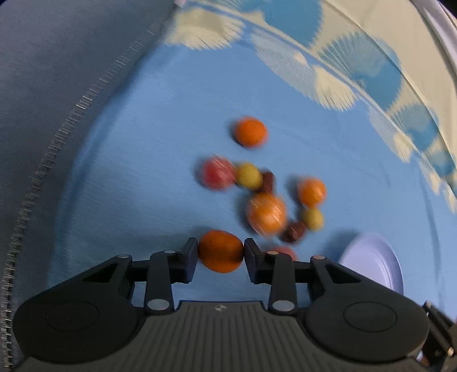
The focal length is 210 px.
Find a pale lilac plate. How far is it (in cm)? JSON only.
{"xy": [368, 255], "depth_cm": 23.8}
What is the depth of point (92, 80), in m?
0.155
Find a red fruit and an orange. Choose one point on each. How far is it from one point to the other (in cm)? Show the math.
Red fruit: at (218, 171), depth ≈ 19.2 cm
Orange: at (221, 251), depth ≈ 13.6 cm
Gap in the image plane ≈ 5.8 cm
Depth gap = 19.2 − 13.6 = 5.6 cm
Straight-line distance = √(gap in the image plane² + depth gap²) = √(5.8² + 5.6²) = 8.1 cm
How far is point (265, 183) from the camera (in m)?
0.216
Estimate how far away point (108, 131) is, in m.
0.183
